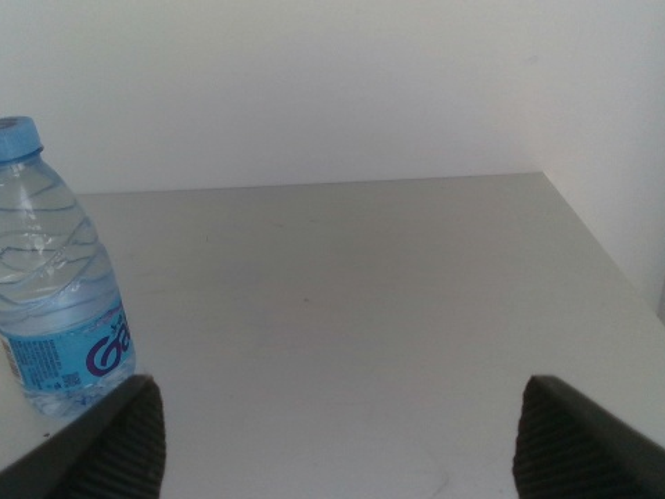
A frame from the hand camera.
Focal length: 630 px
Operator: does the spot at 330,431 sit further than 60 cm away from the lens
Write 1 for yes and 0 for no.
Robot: 0
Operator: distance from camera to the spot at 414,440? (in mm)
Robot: 338 mm
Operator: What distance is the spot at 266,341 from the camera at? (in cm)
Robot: 42 cm
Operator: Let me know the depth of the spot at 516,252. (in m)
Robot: 0.52 m
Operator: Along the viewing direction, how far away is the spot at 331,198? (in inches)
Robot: 24 in
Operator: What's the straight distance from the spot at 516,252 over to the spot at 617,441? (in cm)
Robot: 44 cm
